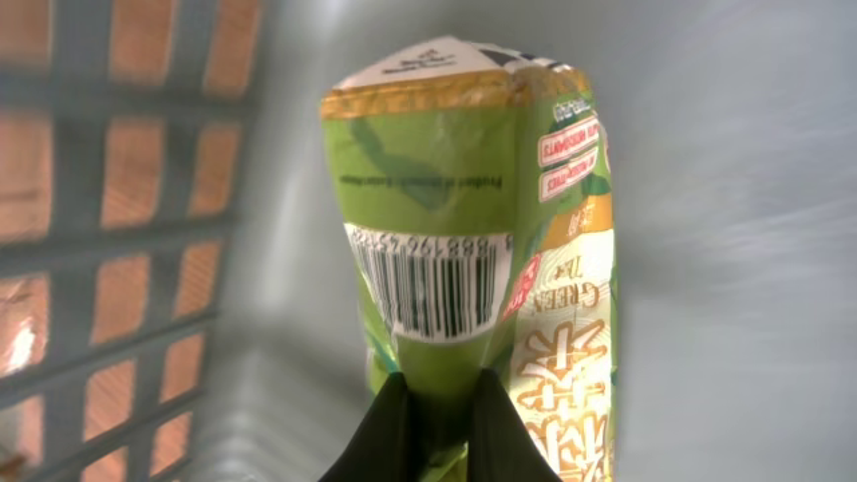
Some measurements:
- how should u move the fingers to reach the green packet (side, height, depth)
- 6 mm right, 58 mm up and 9 mm back to reach the green packet.
